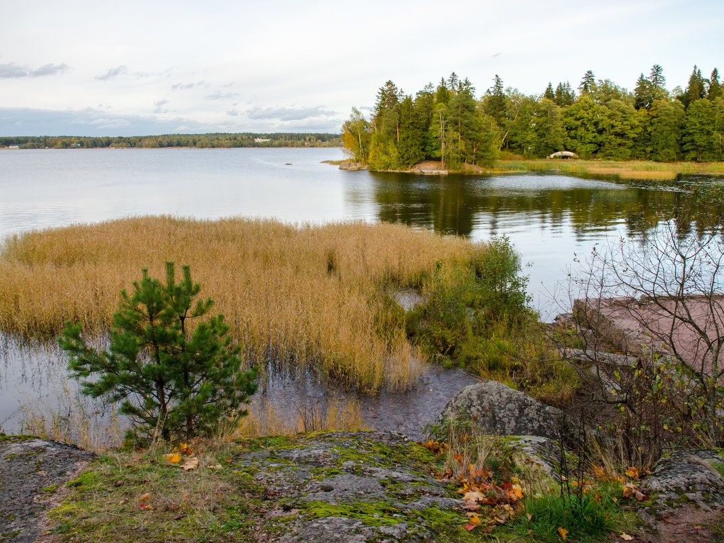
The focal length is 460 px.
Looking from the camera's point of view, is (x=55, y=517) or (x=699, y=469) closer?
(x=55, y=517)

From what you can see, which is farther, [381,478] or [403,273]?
[403,273]

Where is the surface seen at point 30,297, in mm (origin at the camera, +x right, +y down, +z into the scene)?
(-8096, 626, 11230)

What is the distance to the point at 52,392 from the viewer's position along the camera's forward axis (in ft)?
26.6

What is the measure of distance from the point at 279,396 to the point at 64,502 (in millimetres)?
4997

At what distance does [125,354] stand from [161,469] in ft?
4.25

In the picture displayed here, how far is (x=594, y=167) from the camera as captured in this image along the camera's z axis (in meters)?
72.5

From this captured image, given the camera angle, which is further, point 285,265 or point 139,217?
point 139,217

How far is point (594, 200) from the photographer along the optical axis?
3797 cm

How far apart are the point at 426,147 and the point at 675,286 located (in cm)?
6905

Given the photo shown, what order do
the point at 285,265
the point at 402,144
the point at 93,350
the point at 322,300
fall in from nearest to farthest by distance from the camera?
the point at 93,350, the point at 322,300, the point at 285,265, the point at 402,144

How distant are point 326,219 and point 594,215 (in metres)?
18.1

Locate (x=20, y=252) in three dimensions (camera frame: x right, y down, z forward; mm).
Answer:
(-11569, -647, 15598)

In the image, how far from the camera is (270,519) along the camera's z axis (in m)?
3.18

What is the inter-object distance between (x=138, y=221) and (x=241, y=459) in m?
19.8

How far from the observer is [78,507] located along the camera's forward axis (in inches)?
125

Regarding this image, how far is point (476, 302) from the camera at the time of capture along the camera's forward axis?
39.5 ft

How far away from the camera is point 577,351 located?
9239mm

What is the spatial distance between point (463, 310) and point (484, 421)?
521 cm

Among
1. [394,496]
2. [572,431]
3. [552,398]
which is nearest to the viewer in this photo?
[394,496]

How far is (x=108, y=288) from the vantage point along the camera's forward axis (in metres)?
11.6

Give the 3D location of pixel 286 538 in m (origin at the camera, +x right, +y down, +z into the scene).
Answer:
(-0.48, 1.71, 2.95)

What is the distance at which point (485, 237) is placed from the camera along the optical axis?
2381 cm
